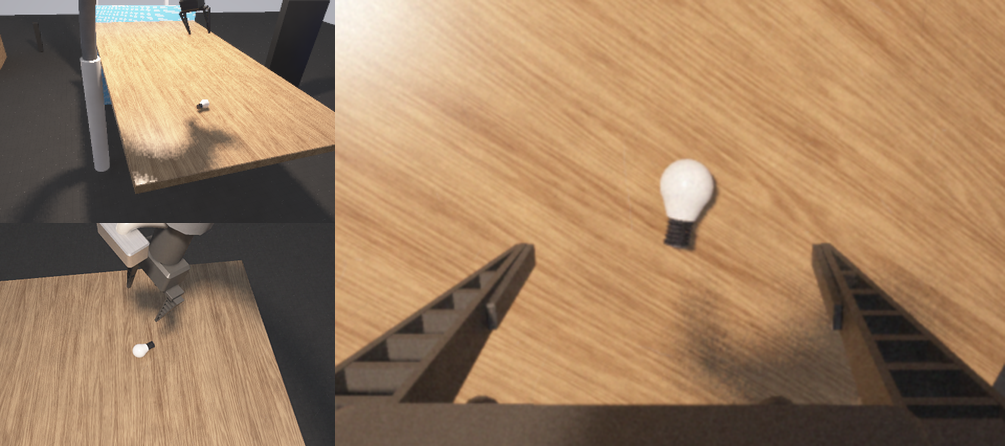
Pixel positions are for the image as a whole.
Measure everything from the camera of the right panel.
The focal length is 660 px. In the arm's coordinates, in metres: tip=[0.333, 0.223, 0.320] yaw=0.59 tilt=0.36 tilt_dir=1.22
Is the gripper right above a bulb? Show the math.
Bulb: at (684, 199)
Going straight down, the gripper lands at: (580, 168)
Error right in the picture ~ 0.057 m
Error up in the picture ~ -0.018 m
Picture right, in the arm's axes = (cos(yaw), sin(yaw)) = (cos(0.59), sin(0.59)) = (0.831, 0.556)
Picture up, in the arm's axes = (-sin(yaw), cos(yaw)) = (-0.556, 0.831)
Move = error right * picture right + error up * picture up = 0.057 * (0.831, 0.556) + (-0.018) * (-0.556, 0.831) = (0.057, 0.017) m
Goal = tip + move = (0.333, 0.223) + (0.057, 0.017) = (0.390, 0.240) m
Length of the move = sqrt(0.057**2 + 0.017**2) = 0.059 m
Lined up (within 0.02 m)? 0.059 >= 0.02, so no
